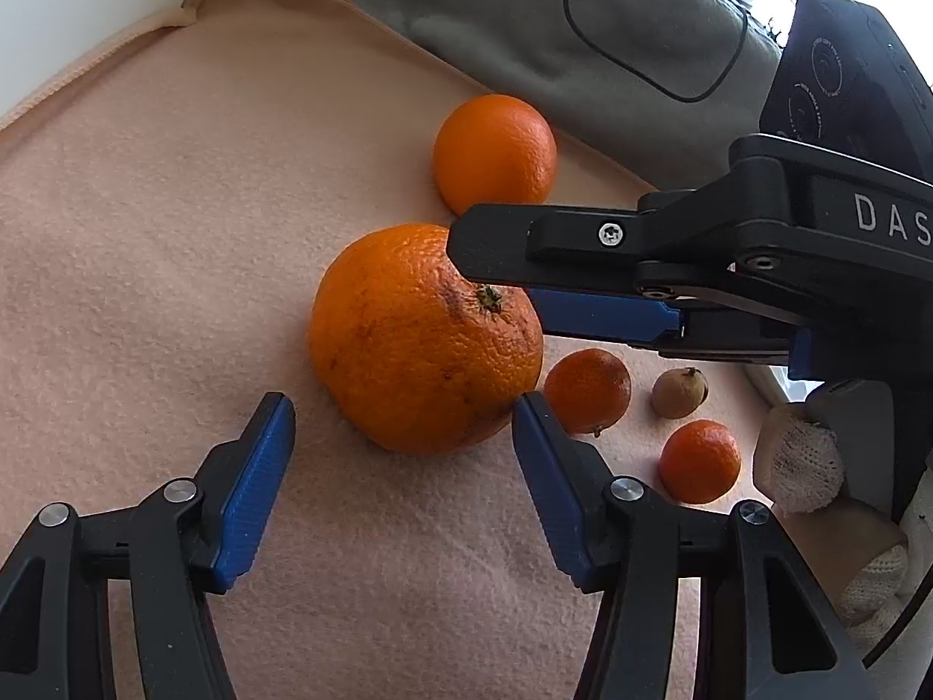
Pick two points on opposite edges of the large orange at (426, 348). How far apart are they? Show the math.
True size ≈ 6.5 cm
Edge pixels: (328, 268), (507, 414)
Apparent size = √((507 - 328)² + (414 - 268)²) = 231 px
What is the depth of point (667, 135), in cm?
30.8
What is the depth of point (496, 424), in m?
0.121
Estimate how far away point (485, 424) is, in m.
0.118
